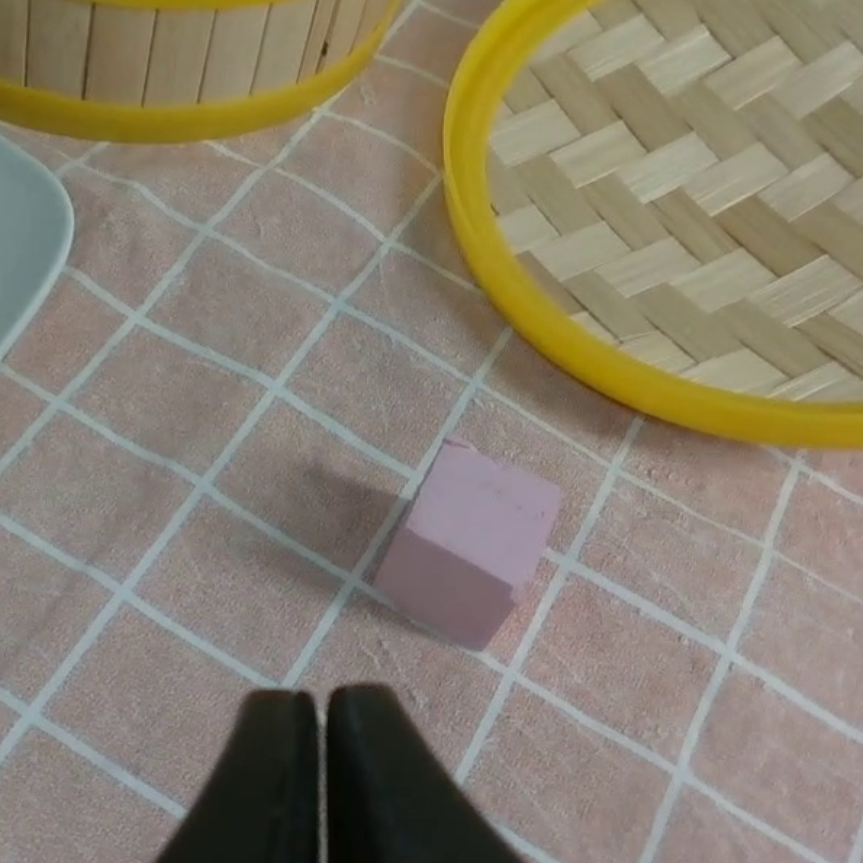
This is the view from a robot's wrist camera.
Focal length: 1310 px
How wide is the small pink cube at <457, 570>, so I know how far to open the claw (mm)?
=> Roughly 35 millimetres.
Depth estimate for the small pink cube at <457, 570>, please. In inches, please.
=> About 12.8 inches from the camera.
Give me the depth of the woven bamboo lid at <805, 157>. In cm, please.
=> The depth is 44.9 centimetres.
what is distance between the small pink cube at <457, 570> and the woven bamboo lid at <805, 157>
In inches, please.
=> Close to 8.9 inches.
